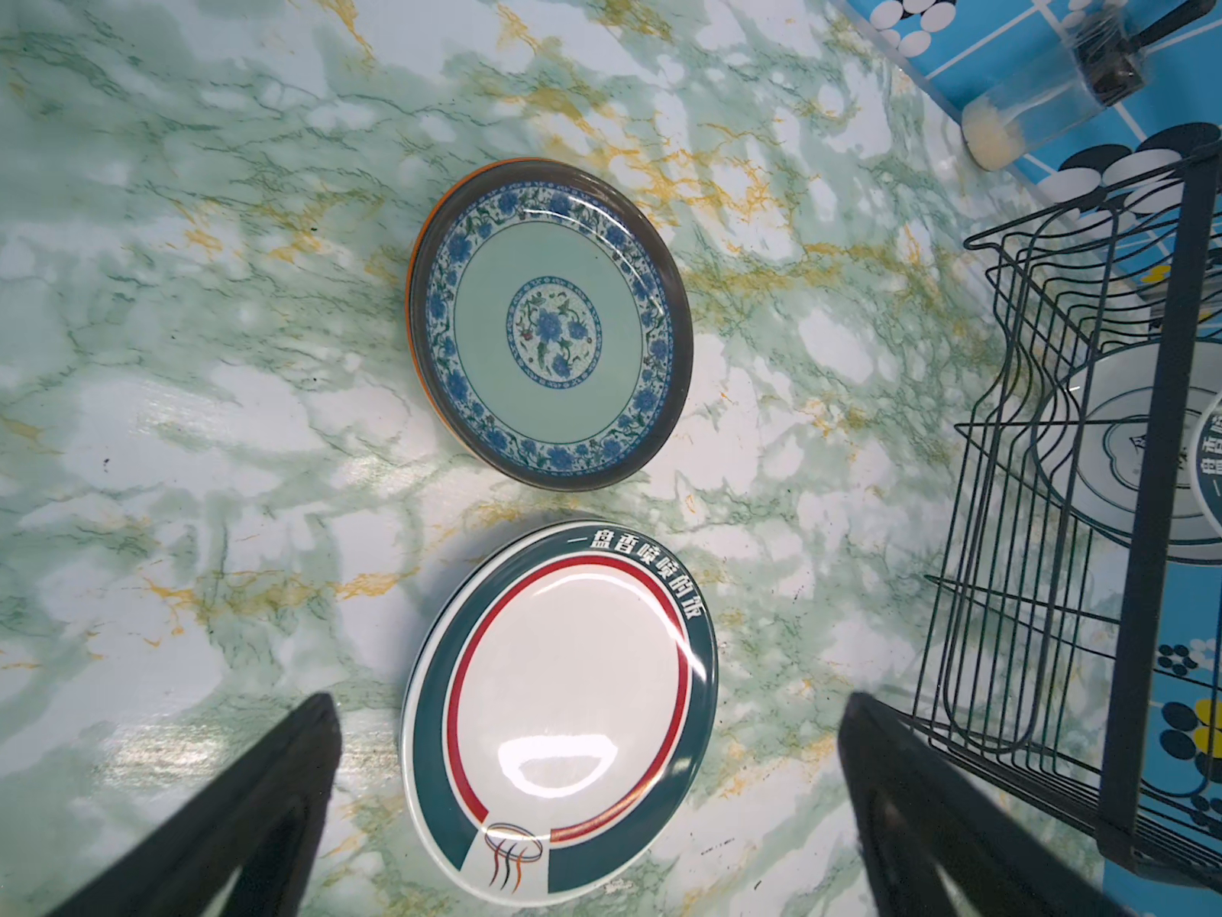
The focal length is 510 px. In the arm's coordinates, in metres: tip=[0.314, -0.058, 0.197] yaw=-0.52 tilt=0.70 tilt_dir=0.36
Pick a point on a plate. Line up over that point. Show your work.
Plate: at (562, 692)
Going straight down, the gripper lands at: (408, 557)
Gap right in the picture ≈ 0.085 m
Gap up in the picture ≈ -0.079 m
Picture right, in the arm's axes = (cos(yaw), sin(yaw)) = (cos(-0.52), sin(-0.52)) = (0.868, -0.497)
Picture up, in the arm's axes = (-sin(yaw), cos(yaw)) = (0.497, 0.868)
Move = gap right * picture right + gap up * picture up = 0.085 * (0.868, -0.497) + (-0.079) * (0.497, 0.868) = (0.035, -0.111) m
Goal = tip + move = (0.314, -0.058) + (0.035, -0.111) = (0.349, -0.169) m
Distance to move = sqrt(0.035^2 + (-0.111)^2) = 0.116 m
Already lined up (within 0.02 m)? 0.116 >= 0.02, so no
